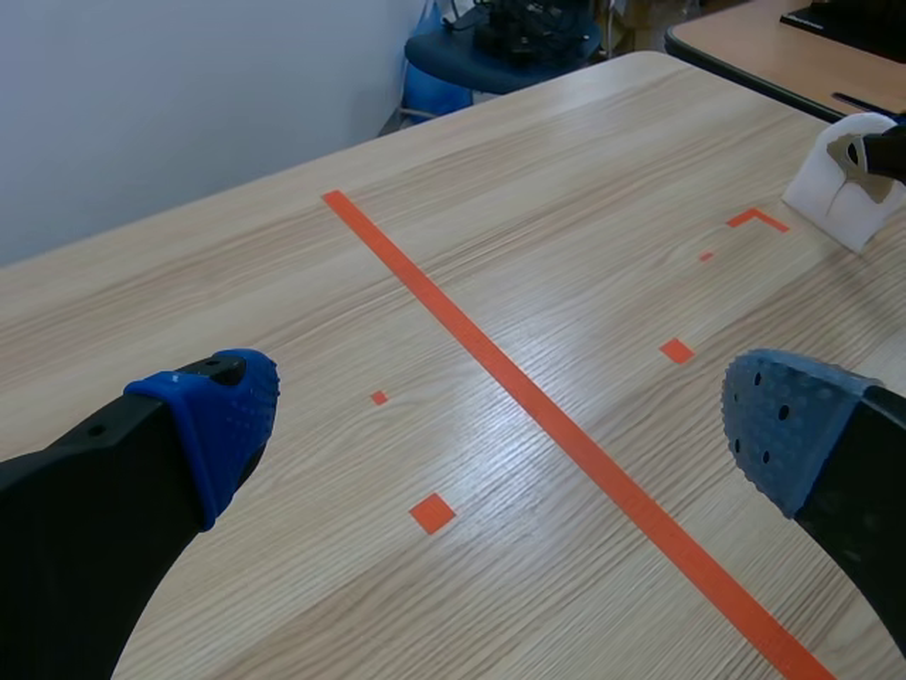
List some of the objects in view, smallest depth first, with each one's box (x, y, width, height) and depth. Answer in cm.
- brown desk: [0, 52, 906, 628]; 50.4 cm
- brown desk: [667, 0, 239, 122]; 79.3 cm
- dark blue chair: [405, 6, 197, 89]; 160.7 cm
- blue plastic bag: [403, 0, 68, 116]; 199.1 cm

